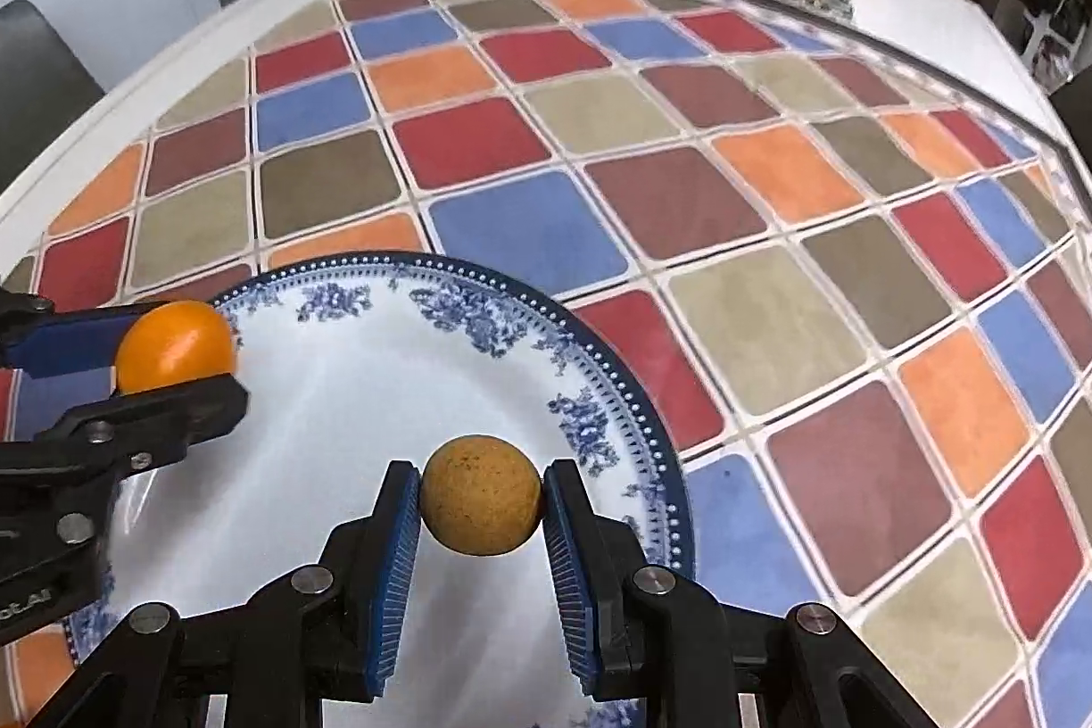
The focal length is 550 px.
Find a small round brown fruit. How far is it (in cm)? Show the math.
Position in the image: (480, 496)
Edges: (482, 435), (482, 557)
Size in pixels = 557 - 435 = 122 px
True size ≈ 2.6 cm
Depth = focal length * true size / size in pixels = 550 * 2.6 / 122 = 11.7 cm
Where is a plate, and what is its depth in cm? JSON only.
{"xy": [384, 286], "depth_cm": 20.5}
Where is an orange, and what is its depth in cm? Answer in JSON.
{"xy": [175, 344], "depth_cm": 13.2}
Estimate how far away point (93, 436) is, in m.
0.10
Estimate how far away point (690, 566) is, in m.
0.14
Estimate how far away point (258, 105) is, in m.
0.31
